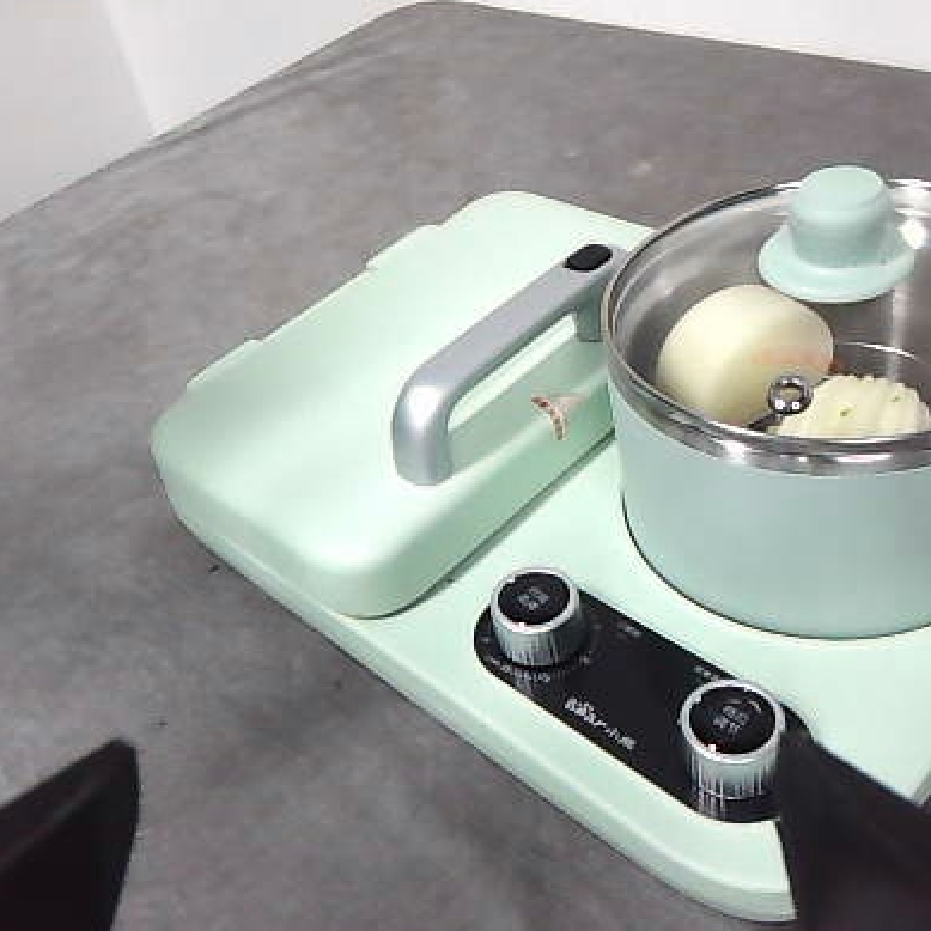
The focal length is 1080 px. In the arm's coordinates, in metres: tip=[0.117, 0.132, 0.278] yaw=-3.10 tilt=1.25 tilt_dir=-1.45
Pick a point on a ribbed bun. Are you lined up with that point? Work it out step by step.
Ribbed bun: at (862, 400)
Going straight down, the gripper lands: below the image
Error right in the image ≈ 0.111 m
Error up in the image ≈ 0.228 m
Image right, in the arm's axes = (cos(yaw), sin(yaw)) = (cos(-3.10), sin(-3.10)) = (-0.999, -0.042)
Image up, in the arm's axes = (-sin(yaw), cos(yaw)) = (0.042, -0.999)
Move = error right × image right + error up × image up = 0.111 × (-0.999, -0.042) + 0.228 × (0.042, -0.999) = (-0.101, -0.232) m
New position = tip + move = (0.117, 0.132) + (-0.101, -0.232) = (0.016, -0.100) m
Distance to move = √((-0.101)² + (-0.232)²) = 0.253 m
Lined up (within 0.02 m)? 0.253 ≥ 0.02, so no
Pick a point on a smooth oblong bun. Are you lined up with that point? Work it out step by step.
Smooth oblong bun: at (743, 345)
Going straight down, the gripper lands: below the image
Error right in the image ≈ 0.080 m
Error up in the image ≈ 0.275 m
Image right, in the arm's axes = (cos(yaw), sin(yaw)) = (cos(-3.10), sin(-3.10)) = (-0.999, -0.042)
Image up, in the arm's axes = (-sin(yaw), cos(yaw)) = (0.042, -0.999)
Move = error right × image right + error up × image up = 0.080 × (-0.999, -0.042) + 0.275 × (0.042, -0.999) = (-0.068, -0.278) m
New position = tip + move = (0.117, 0.132) + (-0.068, -0.278) = (0.049, -0.146) m
Distance to move = √((-0.068)² + (-0.278)²) = 0.286 m
Lined up (within 0.02 m)? 0.286 ≥ 0.02, so no
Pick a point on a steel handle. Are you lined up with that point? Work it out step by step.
Steel handle: at (475, 374)
Going straight down, the gripper lands: below the image
Error right in the image ≈ -0.021 m
Error up in the image ≈ 0.284 m
Image right, in the arm's axes = (cos(yaw), sin(yaw)) = (cos(-3.10), sin(-3.10)) = (-0.999, -0.042)
Image up, in the arm's axes = (-sin(yaw), cos(yaw)) = (0.042, -0.999)
Move = error right × image right + error up × image up = -0.021 × (-0.999, -0.042) + 0.284 × (0.042, -0.999) = (0.033, -0.283) m
New position = tip + move = (0.117, 0.132) + (0.033, -0.283) = (0.150, -0.151) m
Distance to move = √(0.033² + (-0.283)²) = 0.285 m
Lined up (within 0.02 m)? 0.285 ≥ 0.02, so no
